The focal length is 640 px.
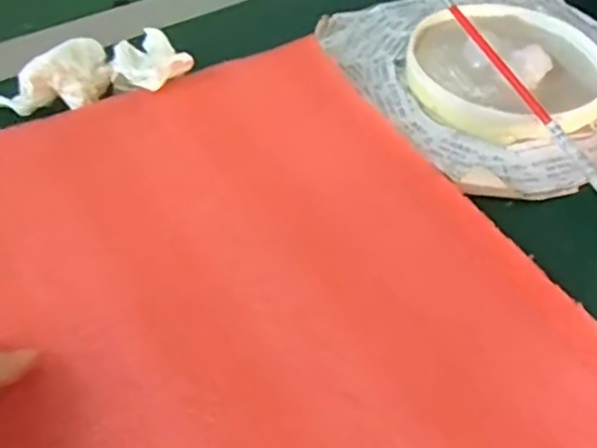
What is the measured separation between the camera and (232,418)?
9.50 inches

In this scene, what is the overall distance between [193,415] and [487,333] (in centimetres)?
12.6

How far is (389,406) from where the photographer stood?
246 mm

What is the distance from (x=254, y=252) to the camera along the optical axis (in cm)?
29.7

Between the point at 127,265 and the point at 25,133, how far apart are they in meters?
0.107

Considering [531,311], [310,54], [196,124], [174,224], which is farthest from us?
[310,54]

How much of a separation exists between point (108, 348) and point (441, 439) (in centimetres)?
13.6

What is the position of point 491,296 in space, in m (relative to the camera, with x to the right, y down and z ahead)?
(0.085, 0.032, 0.281)

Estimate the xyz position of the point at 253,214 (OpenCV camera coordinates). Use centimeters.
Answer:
(-2.2, -0.5, 31.1)

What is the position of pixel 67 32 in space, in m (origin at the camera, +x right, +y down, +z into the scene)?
(-0.160, -0.133, 0.441)

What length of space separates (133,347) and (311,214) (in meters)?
0.105

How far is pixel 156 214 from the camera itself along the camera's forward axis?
310 millimetres

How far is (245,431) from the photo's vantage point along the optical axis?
0.238 metres

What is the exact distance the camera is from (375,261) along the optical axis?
0.293 m

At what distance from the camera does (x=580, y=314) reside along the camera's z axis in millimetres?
274

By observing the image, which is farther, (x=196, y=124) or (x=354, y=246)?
(x=196, y=124)

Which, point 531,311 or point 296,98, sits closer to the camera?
point 531,311

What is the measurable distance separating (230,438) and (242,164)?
144 millimetres

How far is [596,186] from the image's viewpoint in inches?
12.77

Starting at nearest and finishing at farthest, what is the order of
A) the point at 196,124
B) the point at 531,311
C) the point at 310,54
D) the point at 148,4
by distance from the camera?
1. the point at 531,311
2. the point at 196,124
3. the point at 310,54
4. the point at 148,4

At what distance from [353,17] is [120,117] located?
183 mm

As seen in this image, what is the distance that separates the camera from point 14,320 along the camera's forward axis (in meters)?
0.265

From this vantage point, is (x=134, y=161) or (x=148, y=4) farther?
(x=148, y=4)
